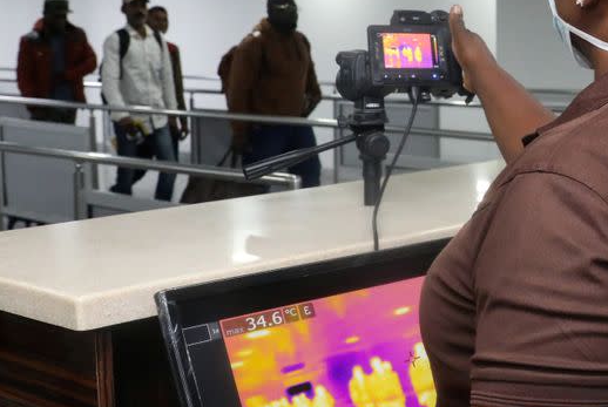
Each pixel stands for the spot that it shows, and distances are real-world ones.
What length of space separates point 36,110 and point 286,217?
6.60 metres

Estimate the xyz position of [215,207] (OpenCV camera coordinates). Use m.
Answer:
(-0.16, 0.01, 2.00)

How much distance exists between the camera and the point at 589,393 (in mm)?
844

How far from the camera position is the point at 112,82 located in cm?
716

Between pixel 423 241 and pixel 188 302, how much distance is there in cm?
50

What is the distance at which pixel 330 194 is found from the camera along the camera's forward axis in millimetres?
2194

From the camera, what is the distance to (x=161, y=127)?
7282mm

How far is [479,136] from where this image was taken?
482cm

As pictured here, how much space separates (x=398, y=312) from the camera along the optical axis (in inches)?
63.7

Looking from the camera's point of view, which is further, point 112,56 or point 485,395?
point 112,56

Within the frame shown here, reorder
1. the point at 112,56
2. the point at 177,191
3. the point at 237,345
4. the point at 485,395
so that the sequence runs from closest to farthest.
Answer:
the point at 485,395 → the point at 237,345 → the point at 112,56 → the point at 177,191

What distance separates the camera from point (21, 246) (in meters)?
1.62

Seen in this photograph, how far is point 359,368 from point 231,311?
25 cm

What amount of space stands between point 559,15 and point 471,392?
36cm

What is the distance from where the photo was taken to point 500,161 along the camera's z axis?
2824mm

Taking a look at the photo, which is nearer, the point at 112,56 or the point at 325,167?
the point at 112,56

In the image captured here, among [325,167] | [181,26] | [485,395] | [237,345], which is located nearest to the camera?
[485,395]

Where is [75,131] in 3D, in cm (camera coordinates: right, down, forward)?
(-115, -36, 575)

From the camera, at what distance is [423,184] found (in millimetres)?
2298

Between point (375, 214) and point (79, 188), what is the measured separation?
126 inches

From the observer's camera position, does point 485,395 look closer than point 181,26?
Yes

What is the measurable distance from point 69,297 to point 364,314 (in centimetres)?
44

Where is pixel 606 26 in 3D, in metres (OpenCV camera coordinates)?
(0.26, -0.15, 0.99)
